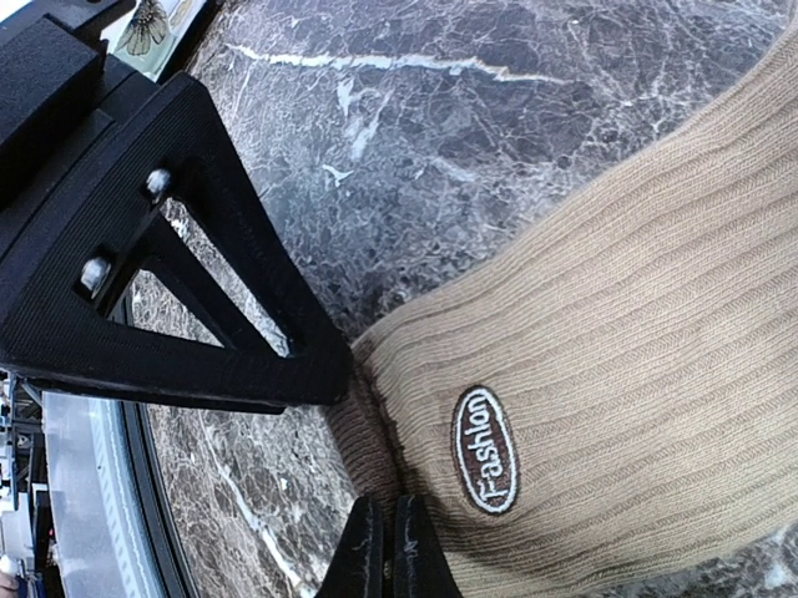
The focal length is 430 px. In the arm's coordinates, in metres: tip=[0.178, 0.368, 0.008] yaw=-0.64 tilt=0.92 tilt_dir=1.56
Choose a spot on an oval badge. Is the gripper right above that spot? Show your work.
Oval badge: pixel (480, 435)
Spot straight below the gripper: (388, 516)
Gap right in the picture ~ 0.024 m
Gap up in the picture ~ 0.021 m
Picture right, in the arm's axes = (cos(yaw), sin(yaw)) = (cos(-0.64), sin(-0.64)) = (0.802, -0.597)
Picture up, in the arm's axes = (-sin(yaw), cos(yaw)) = (0.597, 0.802)
Move = gap right * picture right + gap up * picture up = 0.024 * (0.802, -0.597) + 0.021 * (0.597, 0.802) = (0.032, 0.003) m
Goal = tip + move = (0.178, 0.368) + (0.032, 0.003) = (0.210, 0.371) m
Distance to move = sqrt(0.032**2 + 0.003**2) = 0.032 m
Lined up (within 0.02 m)? 0.032 >= 0.02, so no
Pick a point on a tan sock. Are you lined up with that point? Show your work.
Tan sock: pixel (619, 447)
Spot straight below the gripper: (388, 516)
Gap right in the picture ~ 0.053 m
Gap up in the picture ~ 0.018 m
Picture right, in the arm's axes = (cos(yaw), sin(yaw)) = (cos(-0.64), sin(-0.64)) = (0.802, -0.597)
Picture up, in the arm's axes = (-sin(yaw), cos(yaw)) = (0.597, 0.802)
Move = gap right * picture right + gap up * picture up = 0.053 * (0.802, -0.597) + 0.018 * (0.597, 0.802) = (0.053, -0.017) m
Goal = tip + move = (0.178, 0.368) + (0.053, -0.017) = (0.231, 0.351) m
Distance to move = sqrt(0.053**2 + (-0.017)**2) = 0.056 m
Lined up (within 0.02 m)? 0.056 >= 0.02, so no
